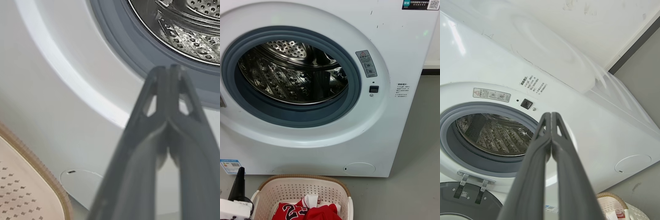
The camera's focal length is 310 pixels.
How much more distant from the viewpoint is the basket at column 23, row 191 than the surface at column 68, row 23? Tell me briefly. Close to 104 mm.
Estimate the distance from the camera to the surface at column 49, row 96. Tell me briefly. Its depth is about 466 mm.
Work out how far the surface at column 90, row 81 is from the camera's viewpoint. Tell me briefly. 447 mm, roughly.
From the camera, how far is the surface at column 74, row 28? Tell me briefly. 399 mm or so.
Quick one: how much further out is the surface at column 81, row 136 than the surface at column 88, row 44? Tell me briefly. Roughly 97 mm farther from the camera.
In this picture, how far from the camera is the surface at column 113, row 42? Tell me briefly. About 393 mm.
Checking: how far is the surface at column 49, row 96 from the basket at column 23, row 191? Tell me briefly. 142 mm or so.
